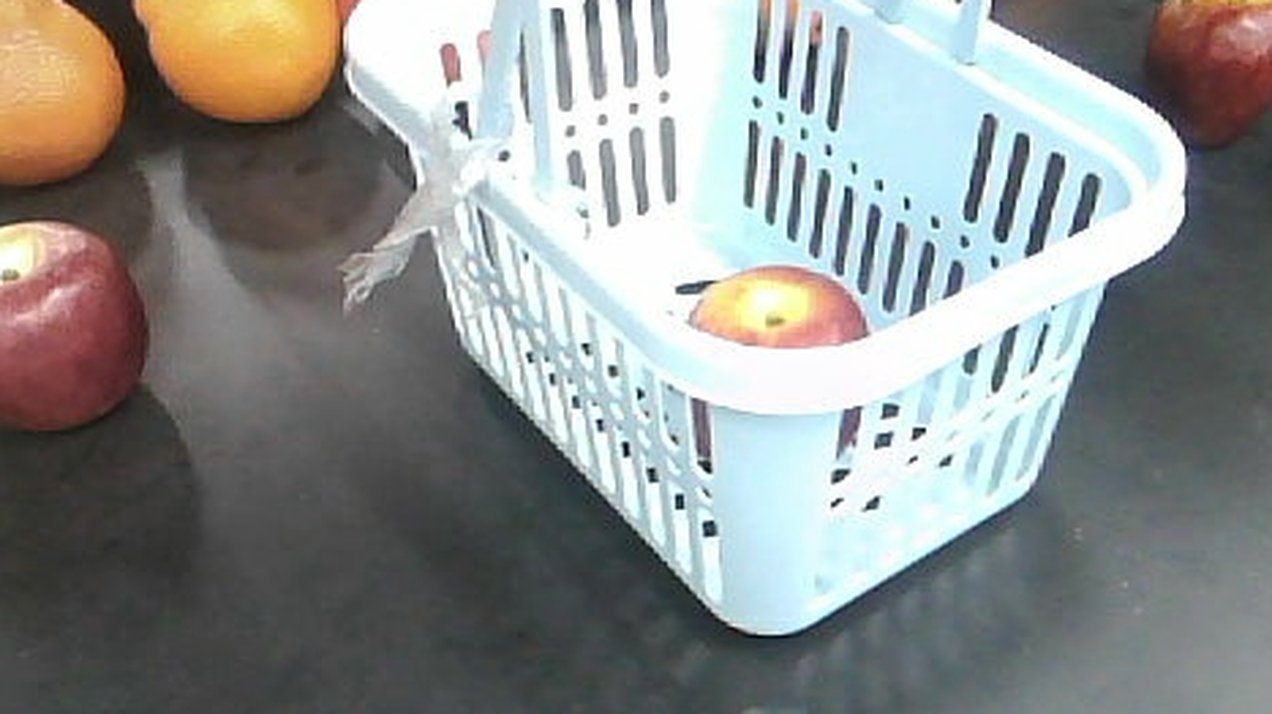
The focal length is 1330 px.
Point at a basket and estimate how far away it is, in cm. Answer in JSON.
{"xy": [706, 91], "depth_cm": 59.1}
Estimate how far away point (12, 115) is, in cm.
62.7
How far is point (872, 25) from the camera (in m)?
0.51
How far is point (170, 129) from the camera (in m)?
0.71
